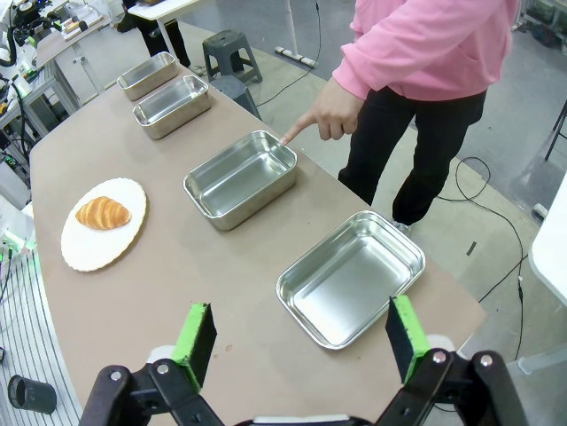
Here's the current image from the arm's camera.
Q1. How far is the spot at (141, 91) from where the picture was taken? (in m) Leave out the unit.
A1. 0.828

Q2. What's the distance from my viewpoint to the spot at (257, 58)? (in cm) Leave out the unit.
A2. 266.8

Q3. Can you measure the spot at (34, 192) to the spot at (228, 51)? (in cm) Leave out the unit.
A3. 166.1

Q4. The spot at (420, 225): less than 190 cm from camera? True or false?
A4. True.

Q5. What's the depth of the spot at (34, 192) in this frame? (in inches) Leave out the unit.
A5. 28.0

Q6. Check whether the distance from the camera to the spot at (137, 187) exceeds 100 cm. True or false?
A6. False.

